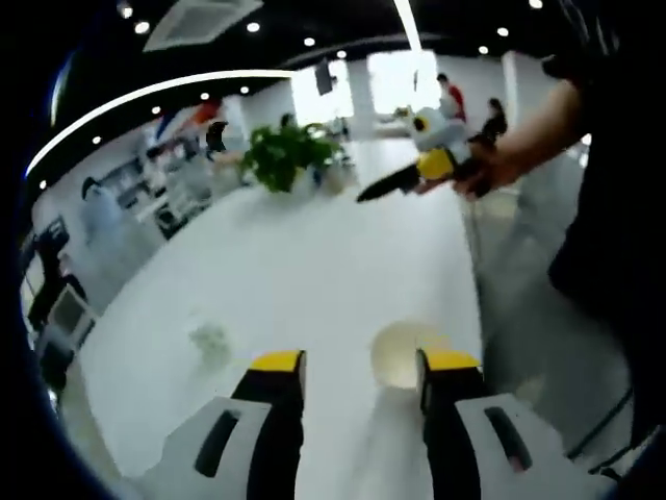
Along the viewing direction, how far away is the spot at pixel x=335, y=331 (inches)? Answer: 13.2 inches
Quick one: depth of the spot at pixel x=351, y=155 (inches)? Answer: 50.9 inches
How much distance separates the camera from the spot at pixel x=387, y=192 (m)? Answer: 0.316 metres
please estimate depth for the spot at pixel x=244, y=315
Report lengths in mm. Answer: 381 millimetres
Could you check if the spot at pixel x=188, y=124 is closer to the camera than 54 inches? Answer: no
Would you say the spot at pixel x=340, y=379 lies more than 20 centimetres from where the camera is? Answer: yes
